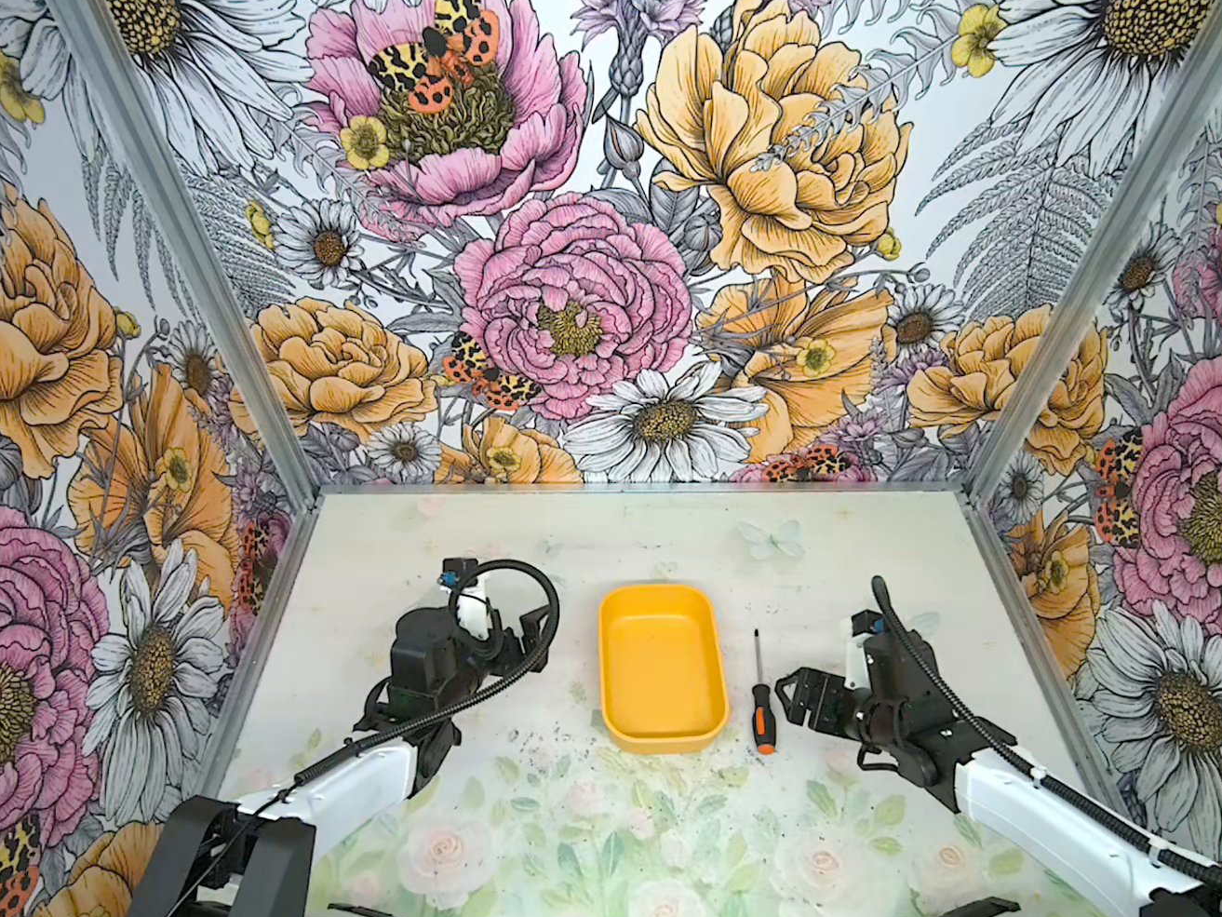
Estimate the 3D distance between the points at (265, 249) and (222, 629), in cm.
53.2
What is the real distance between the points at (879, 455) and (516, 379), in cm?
64.2
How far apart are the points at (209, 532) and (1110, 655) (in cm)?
125.2
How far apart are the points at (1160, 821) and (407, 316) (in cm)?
119.9
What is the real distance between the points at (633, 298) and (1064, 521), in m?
0.722
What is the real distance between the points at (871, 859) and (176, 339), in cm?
108.8
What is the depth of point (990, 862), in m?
0.843
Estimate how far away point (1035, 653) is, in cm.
106.5
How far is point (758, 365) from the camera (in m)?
1.097
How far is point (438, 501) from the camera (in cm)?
125.8
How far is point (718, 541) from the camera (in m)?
1.176
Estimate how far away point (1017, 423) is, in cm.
115.4
